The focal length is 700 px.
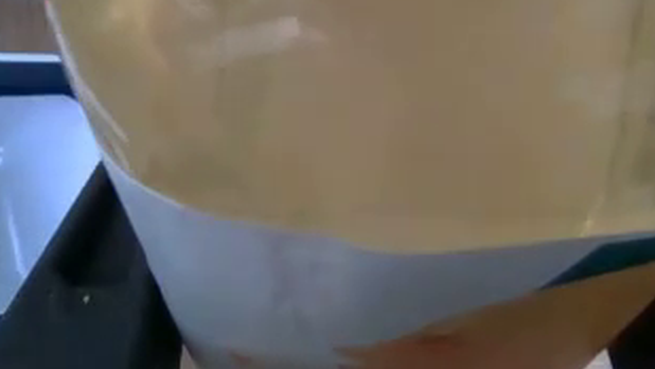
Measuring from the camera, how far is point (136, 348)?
3.09 inches

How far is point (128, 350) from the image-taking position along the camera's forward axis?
0.254 feet

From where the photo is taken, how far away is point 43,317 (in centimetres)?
8.0

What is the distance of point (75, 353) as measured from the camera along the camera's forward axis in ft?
0.25

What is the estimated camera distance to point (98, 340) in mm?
78
